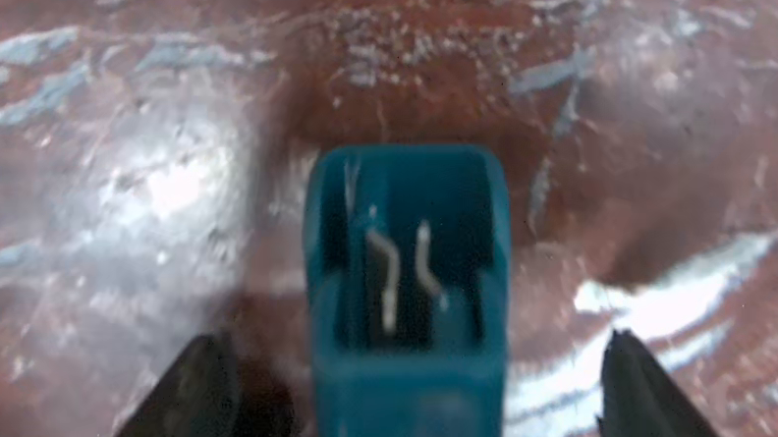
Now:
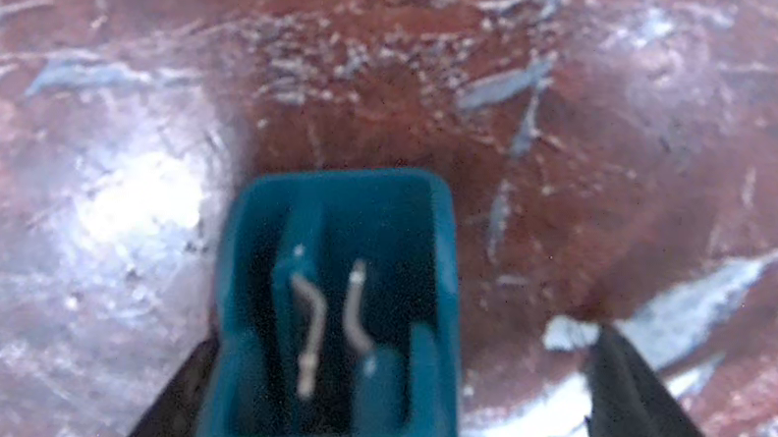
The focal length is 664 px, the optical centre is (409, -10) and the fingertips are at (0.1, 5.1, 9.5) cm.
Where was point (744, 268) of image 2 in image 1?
[754, 242]
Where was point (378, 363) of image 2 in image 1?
[450, 299]
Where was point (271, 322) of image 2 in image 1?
[349, 269]
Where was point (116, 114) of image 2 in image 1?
[211, 90]
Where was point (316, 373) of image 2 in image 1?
[397, 307]
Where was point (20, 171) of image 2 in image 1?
[124, 138]
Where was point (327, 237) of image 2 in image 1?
[393, 201]
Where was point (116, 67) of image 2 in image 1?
[214, 49]
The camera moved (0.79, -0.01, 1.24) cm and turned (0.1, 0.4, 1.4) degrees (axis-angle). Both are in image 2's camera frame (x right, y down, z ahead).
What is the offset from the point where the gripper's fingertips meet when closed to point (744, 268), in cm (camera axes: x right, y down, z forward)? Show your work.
In image 1: (754, 242)
Lens distortion: small
Without the rotation = (754, 242) rotated by (-0.1, -0.4, -1.4) degrees = (754, 234)
Shift in y = 234 - 268 = -34 px
Pixels from centre = 234 - (-10) = 244 px
Depth = (focal length * move down - pixels from centre * move ahead) / shift = (664 * (-0.01) - 244 * 1.24) / (-34) = (-6.64 - 302.56) / (-34) = -309.2 / (-34) = 9.1 cm
Right of the camera ~ 4.6 cm
Down from the camera ~ 3.6 cm
From the fingertips = (right, down, depth) - fingertips = (4.6, 3.6, 9.1) - (0.1, 5.1, 9.5) = (4.5, -1.5, -0.4) cm
Between the fingers? maybe
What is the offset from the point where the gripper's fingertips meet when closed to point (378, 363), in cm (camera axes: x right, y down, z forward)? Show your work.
In image 1: (450, 299)
Lens distortion: small
Without the rotation = (450, 299) rotated by (-0.1, -0.4, -1.4) degrees = (453, 299)
Shift in x = 453 - 378 = 75 px
Pixels from centre = 453 - 409 = 44 px
Depth = (focal length * move right - pixels from centre * move ahead) / shift = (664 * 0.79 - 44 * 1.24) / 75 = (524.56 - 54.56) / 75 = 470 / 75 = 6.3 cm
Right of the camera ~ -0.3 cm
Down from the camera ~ 3.3 cm
From the fingertips = (right, down, depth) - fingertips = (-0.3, 3.3, 6.3) - (0.1, 5.1, 9.5) = (-0.4, -1.8, -3.2) cm
Between the fingers? no
